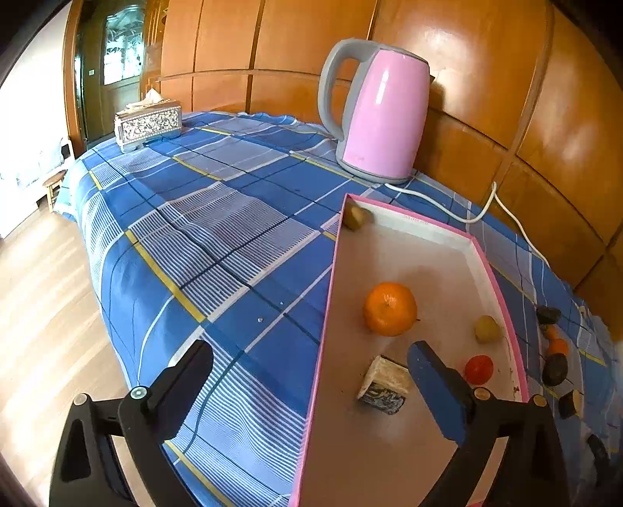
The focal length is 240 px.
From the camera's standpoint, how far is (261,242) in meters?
0.234

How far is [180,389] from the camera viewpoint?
0.235 ft

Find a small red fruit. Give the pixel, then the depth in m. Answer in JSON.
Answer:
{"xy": [478, 368], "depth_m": 0.145}

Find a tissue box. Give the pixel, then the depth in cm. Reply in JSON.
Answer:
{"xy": [150, 123], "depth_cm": 38.5}

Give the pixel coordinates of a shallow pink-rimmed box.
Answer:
[502,296]

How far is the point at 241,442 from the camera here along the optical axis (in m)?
0.124

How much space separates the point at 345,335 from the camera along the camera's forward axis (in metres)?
0.175

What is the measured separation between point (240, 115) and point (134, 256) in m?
0.653

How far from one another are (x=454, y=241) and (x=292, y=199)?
22.3cm

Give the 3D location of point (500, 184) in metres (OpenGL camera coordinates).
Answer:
(0.430, 0.195, -0.382)

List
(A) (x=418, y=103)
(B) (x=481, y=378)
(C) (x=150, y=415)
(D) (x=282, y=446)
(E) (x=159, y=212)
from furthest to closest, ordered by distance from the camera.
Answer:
1. (A) (x=418, y=103)
2. (E) (x=159, y=212)
3. (B) (x=481, y=378)
4. (D) (x=282, y=446)
5. (C) (x=150, y=415)

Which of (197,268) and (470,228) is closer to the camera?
(197,268)

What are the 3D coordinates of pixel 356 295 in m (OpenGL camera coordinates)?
(0.041, -0.020, -0.203)

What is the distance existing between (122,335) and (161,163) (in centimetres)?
32.6

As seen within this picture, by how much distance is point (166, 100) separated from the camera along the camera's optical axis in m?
0.400

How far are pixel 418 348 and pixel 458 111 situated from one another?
0.532m

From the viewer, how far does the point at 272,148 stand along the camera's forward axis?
43.0cm

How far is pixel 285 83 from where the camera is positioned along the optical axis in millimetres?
542

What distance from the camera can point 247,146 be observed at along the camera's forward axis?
427mm

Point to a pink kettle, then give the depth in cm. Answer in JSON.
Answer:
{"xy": [383, 113], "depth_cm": 29.8}

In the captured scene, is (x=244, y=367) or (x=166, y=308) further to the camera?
(x=166, y=308)
